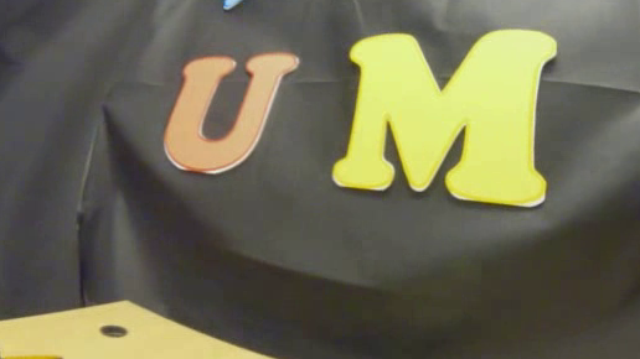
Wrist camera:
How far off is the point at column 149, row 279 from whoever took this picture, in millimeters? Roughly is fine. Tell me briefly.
That's 877 millimeters.
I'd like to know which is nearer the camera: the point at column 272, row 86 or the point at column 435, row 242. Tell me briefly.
The point at column 435, row 242 sits closer.
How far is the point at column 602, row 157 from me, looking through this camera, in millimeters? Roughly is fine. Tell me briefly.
Looks like 438 millimeters.
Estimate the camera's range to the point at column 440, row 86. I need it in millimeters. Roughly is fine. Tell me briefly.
Estimated at 600 millimeters.
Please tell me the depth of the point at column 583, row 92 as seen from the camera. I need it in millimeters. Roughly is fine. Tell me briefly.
About 463 millimeters.
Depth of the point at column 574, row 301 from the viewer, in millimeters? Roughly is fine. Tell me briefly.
Around 454 millimeters.
